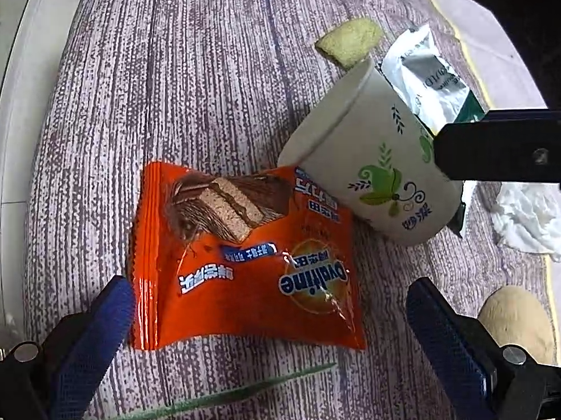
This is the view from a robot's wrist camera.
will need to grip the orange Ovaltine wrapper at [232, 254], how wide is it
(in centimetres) 6.4 centimetres
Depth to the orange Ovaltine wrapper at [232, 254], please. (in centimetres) 13.1 centimetres
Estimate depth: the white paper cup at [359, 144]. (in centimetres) 14.6 centimetres
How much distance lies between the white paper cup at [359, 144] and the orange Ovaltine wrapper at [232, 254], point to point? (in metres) 0.070 metres
